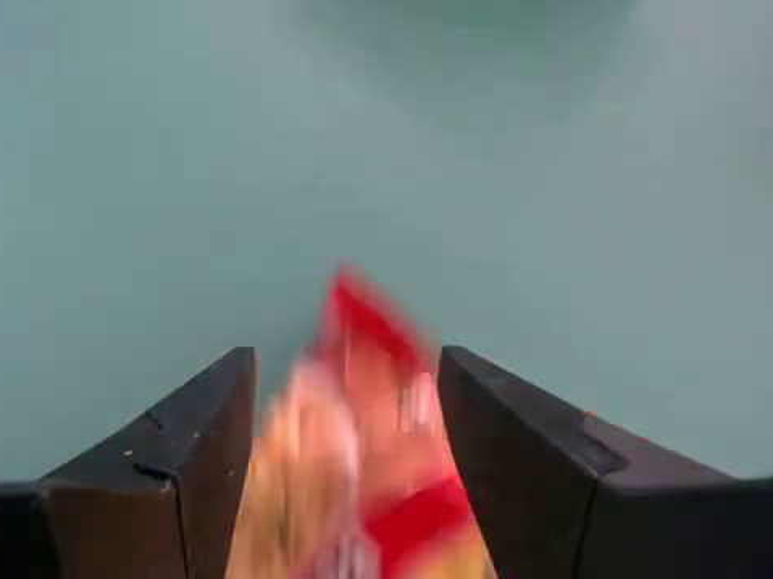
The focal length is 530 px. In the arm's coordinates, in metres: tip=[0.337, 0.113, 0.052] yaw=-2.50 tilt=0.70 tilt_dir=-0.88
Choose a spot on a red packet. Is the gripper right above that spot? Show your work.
Red packet: at (368, 458)
Where the gripper would land: (352, 404)
Error right in the picture ≈ 0.004 m
Error up in the picture ≈ -0.014 m
Picture right, in the arm's axes = (cos(yaw), sin(yaw)) = (cos(-2.50), sin(-2.50)) = (-0.801, -0.598)
Picture up, in the arm's axes = (-sin(yaw), cos(yaw)) = (0.598, -0.801)
Move = error right * picture right + error up * picture up = 0.004 * (-0.801, -0.598) + (-0.014) * (0.598, -0.801) = (-0.012, 0.009) m
Goal = tip + move = (0.337, 0.113) + (-0.012, 0.009) = (0.325, 0.122) m
Length of the move = sqrt((-0.012)^2 + 0.009^2) = 0.015 m
Lined up (within 0.02 m)? 0.015 < 0.02, so yes
